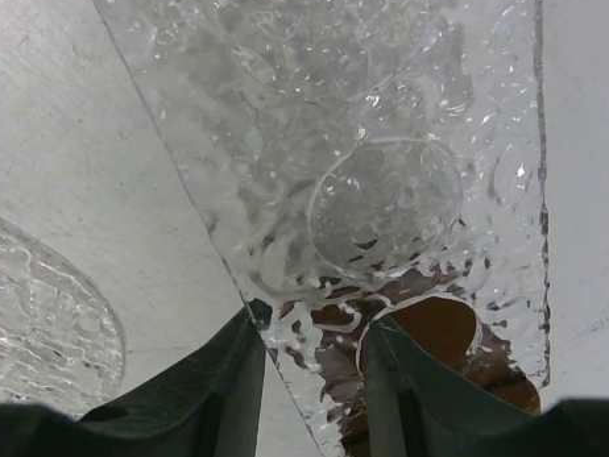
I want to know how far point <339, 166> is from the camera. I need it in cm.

12.9 centimetres.

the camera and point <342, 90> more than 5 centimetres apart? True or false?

True

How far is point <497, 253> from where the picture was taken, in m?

The depth is 0.146 metres.

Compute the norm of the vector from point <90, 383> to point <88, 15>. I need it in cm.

Looks like 14.3 centimetres.

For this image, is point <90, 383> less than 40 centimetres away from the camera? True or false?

True

